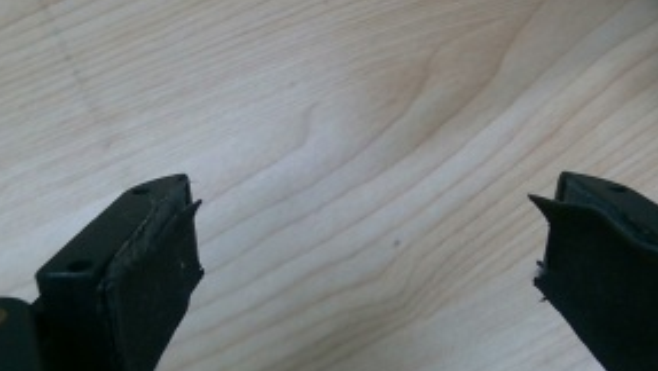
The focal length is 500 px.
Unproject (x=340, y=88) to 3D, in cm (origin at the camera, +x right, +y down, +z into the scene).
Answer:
(0.4, -3.6, 18.9)

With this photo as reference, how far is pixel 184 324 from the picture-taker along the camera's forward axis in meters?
0.15

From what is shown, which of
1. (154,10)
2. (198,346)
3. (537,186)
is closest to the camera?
(198,346)

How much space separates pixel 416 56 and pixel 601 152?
0.257 feet

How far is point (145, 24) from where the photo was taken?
19.7 centimetres

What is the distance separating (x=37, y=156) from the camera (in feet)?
0.57

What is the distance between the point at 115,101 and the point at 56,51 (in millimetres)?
33

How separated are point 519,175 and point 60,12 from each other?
0.604 ft

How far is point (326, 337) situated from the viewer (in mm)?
152

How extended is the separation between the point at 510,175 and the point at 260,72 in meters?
0.10

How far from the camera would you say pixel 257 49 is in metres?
0.20

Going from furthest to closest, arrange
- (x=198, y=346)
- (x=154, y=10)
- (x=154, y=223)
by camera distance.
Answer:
(x=154, y=10) → (x=198, y=346) → (x=154, y=223)

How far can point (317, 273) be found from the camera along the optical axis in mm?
160

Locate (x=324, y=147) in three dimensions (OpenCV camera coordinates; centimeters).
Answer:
(-0.1, -1.3, 17.9)

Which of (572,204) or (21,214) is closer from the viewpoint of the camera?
(572,204)

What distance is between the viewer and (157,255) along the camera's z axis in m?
0.09

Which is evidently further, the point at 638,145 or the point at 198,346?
the point at 638,145

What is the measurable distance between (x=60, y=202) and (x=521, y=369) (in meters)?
0.16

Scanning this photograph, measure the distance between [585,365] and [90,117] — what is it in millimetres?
187

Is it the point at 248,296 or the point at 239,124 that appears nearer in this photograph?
the point at 248,296

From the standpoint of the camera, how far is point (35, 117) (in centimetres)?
17.9

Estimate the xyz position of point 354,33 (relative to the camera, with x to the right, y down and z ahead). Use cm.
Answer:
(1.0, -6.0, 20.0)

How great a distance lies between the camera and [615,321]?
82 millimetres
